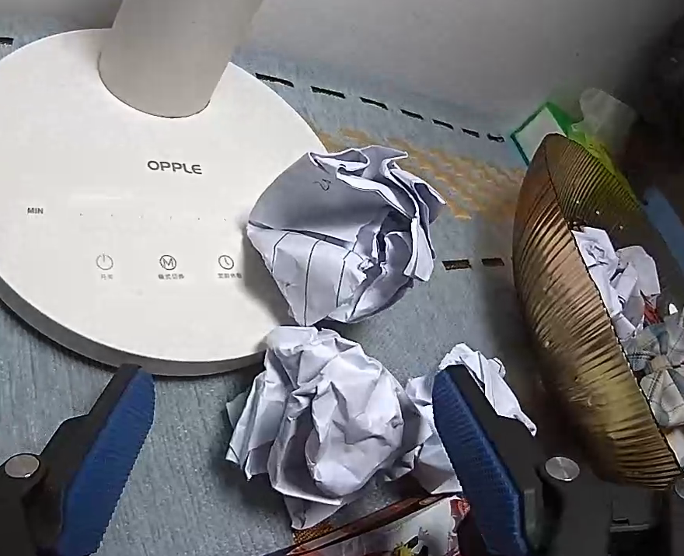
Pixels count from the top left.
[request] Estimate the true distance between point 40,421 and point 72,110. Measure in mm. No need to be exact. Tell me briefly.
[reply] Going straight from point 40,421 to point 72,110 covers 106mm.
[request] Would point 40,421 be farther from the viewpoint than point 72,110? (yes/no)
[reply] No
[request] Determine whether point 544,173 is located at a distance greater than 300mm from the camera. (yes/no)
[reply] No
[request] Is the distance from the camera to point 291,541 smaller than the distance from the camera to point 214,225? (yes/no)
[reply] Yes
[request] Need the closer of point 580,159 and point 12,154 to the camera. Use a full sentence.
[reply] In this photo, of point 580,159 and point 12,154, the one closer to the camera is point 12,154.
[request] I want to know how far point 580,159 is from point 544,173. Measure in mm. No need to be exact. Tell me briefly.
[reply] distance from point 580,159 to point 544,173 is roughly 132mm
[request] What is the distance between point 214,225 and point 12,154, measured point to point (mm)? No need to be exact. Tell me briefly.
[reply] Point 12,154 lies at a distance from point 214,225 of about 72mm.
